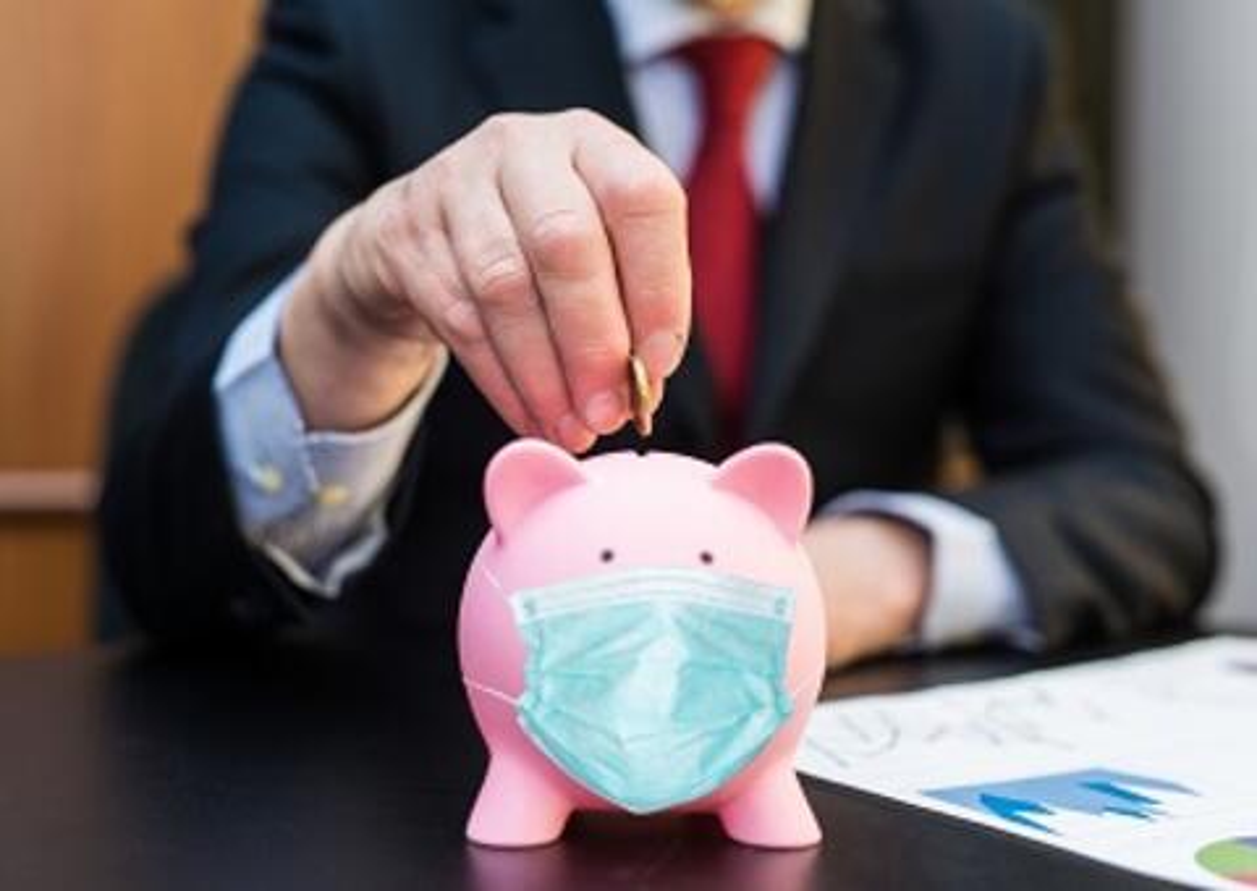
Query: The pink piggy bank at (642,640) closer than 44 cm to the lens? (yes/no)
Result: No.
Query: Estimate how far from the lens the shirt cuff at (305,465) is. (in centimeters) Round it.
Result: 104 cm.
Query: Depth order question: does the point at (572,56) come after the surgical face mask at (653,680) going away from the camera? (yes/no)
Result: Yes.
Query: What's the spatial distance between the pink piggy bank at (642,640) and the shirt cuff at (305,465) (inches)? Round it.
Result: 14 in.
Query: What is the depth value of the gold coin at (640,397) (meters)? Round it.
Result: 0.77 m.
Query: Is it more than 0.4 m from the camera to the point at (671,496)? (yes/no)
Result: Yes.
